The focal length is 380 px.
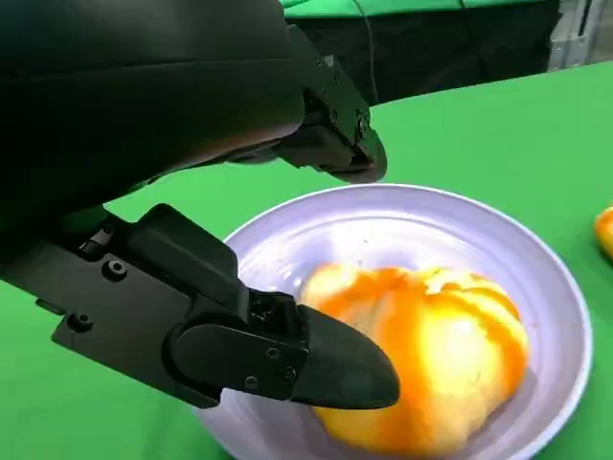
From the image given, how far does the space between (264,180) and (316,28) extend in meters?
0.499

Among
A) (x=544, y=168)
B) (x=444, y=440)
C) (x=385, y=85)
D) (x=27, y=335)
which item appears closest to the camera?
(x=444, y=440)

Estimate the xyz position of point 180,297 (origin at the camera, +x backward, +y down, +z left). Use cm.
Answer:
(-8.3, 1.5, 2.9)

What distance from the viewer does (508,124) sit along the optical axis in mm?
376

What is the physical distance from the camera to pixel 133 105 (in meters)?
0.058

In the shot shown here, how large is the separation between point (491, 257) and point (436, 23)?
684mm

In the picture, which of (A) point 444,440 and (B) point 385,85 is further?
(B) point 385,85

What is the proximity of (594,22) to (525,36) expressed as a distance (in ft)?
0.474

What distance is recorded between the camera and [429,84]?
2.640 ft

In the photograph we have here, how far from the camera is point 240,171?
38.1cm

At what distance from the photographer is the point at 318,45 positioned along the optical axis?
2.410 ft

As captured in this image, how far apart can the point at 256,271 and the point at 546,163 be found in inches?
9.91

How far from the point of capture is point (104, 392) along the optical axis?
0.637 ft

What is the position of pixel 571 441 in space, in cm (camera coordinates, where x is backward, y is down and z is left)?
(-14.5, 8.2, -10.1)

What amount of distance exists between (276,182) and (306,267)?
0.427ft

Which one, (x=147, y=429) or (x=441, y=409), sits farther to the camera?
(x=147, y=429)

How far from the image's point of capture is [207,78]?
6.6cm

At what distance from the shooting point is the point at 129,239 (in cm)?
8.1

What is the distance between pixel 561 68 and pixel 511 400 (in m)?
0.913

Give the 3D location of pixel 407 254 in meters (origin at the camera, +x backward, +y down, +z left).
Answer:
(-0.238, 0.014, -0.060)

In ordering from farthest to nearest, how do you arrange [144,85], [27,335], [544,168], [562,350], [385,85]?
1. [385,85]
2. [544,168]
3. [27,335]
4. [562,350]
5. [144,85]

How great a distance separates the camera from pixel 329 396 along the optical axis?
9.7cm

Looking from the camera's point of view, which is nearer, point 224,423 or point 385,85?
point 224,423
